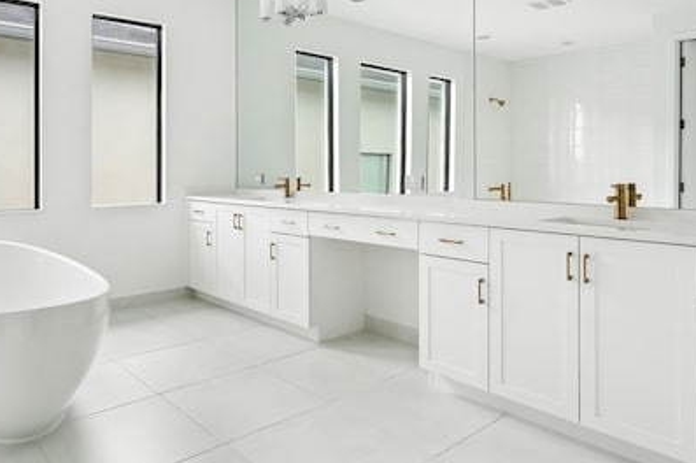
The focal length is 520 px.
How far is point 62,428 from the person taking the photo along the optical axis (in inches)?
86.1

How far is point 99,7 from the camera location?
363 cm

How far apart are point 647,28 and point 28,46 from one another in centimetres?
375

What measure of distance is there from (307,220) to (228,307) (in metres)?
1.25

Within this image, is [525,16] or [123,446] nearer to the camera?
[123,446]

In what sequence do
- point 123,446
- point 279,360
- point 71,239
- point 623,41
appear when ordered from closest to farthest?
point 123,446
point 623,41
point 279,360
point 71,239

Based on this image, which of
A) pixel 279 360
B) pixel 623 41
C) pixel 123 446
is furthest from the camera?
pixel 279 360

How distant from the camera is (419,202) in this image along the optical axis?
337cm

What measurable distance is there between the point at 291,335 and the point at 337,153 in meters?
1.35

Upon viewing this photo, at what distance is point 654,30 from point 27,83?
377 centimetres

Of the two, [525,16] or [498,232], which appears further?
[525,16]

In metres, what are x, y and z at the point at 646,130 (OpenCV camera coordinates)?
(1.31, -0.46, 2.47)

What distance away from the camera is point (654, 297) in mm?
2036

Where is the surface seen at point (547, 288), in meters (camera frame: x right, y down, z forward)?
(0.81, 0.22, 2.30)

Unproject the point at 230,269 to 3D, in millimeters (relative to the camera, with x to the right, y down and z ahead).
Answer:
(-895, 277, 3915)

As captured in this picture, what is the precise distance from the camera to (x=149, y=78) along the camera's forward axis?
4.07 m

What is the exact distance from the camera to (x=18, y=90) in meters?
3.37

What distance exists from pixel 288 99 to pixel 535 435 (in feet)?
9.34

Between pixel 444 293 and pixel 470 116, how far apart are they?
3.58 ft

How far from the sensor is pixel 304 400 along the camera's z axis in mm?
2603

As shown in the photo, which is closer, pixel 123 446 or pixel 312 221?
pixel 123 446

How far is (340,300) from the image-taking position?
356 centimetres

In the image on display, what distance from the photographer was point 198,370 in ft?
9.51
